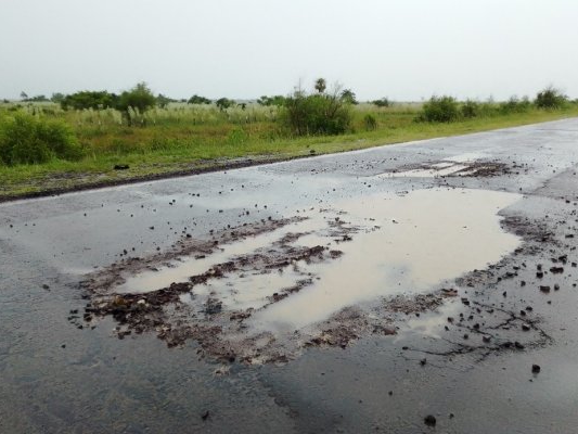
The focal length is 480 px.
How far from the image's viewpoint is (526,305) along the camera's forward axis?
16.0 ft

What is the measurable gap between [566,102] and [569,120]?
95.8 ft

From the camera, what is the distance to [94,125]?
91.0 feet

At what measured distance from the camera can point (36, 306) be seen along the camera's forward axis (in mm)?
4911

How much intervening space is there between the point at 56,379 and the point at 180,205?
590cm

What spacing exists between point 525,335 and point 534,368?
0.56 meters

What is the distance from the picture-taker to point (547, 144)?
19.9m

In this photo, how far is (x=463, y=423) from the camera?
314cm

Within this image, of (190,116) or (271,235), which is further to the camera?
(190,116)

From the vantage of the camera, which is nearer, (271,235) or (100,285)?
(100,285)

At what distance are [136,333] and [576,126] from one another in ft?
109

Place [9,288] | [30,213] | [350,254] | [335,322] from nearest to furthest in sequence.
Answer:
1. [335,322]
2. [9,288]
3. [350,254]
4. [30,213]

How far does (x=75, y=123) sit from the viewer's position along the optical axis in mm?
27648

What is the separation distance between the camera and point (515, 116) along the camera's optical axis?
40955 millimetres

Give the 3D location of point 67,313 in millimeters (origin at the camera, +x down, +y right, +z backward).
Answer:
(957, -2207, -4753)

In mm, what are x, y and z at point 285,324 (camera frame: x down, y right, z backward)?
(1024, -31, -4535)

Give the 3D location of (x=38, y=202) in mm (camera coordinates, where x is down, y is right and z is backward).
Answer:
(-295, -5048, -9596)

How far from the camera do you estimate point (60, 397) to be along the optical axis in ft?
11.2

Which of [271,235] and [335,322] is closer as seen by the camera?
[335,322]

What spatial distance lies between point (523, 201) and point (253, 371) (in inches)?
310

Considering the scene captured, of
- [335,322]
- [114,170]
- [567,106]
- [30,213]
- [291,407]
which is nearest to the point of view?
[291,407]

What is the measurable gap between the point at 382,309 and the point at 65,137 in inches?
587

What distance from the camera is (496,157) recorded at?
15.9 meters
